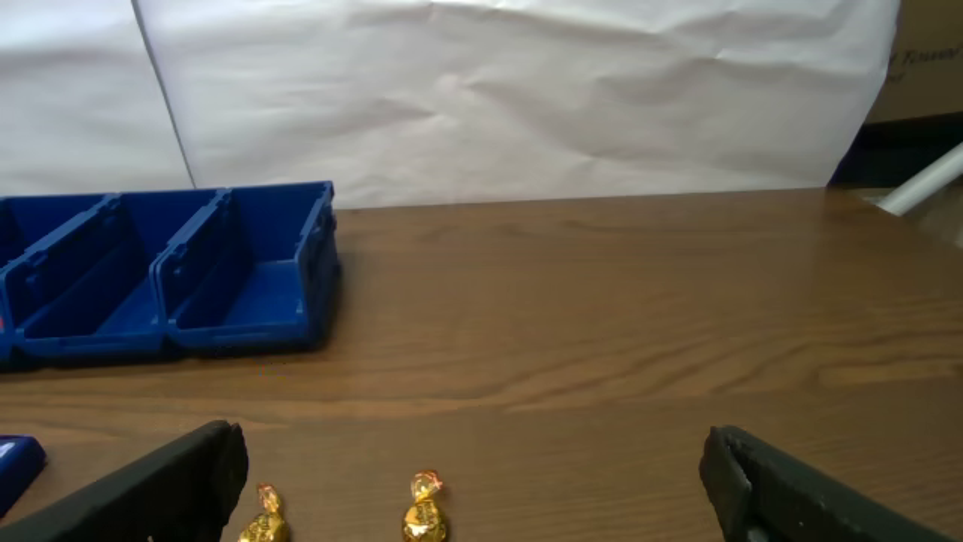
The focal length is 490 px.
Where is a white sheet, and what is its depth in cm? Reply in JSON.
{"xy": [497, 91], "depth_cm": 54.8}
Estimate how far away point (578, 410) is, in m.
0.323
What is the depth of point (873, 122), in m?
0.631
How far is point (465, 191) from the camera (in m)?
0.606
